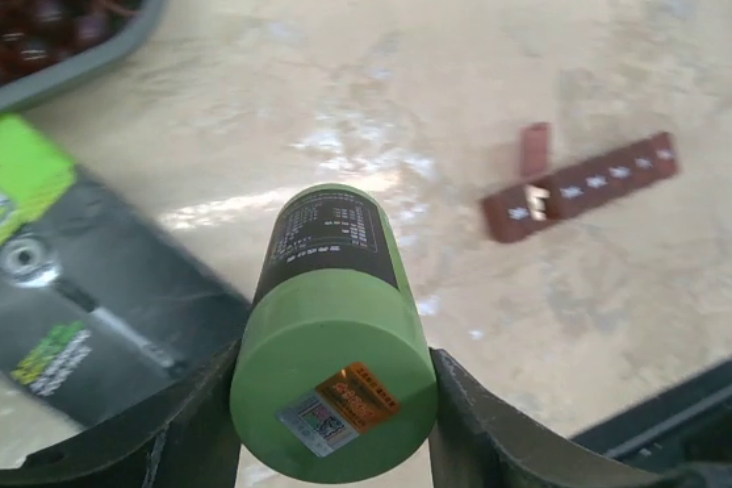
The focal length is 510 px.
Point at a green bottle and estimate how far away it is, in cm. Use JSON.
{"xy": [333, 401], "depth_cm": 11.6}
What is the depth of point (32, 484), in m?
0.049
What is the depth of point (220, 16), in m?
0.322
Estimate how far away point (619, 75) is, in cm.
45.1
